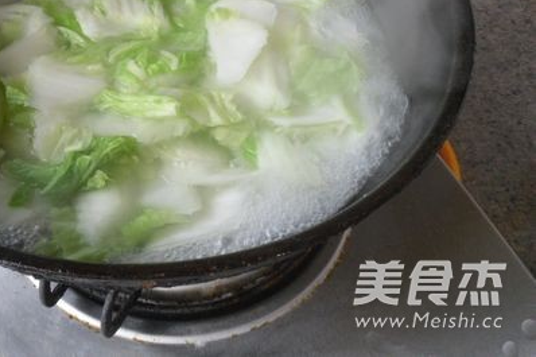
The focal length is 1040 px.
> Any idea how far the stove burner at <208, 301> is from the wok rim at <139, 271>, in mm? Leave out the unit.
125
> I want the one farther from the camera, the wok rim or the cabbage piece at <73, 169>.
cabbage piece
> Range to the stove burner at <208, 301>, in mm? Leave out the unit.
547
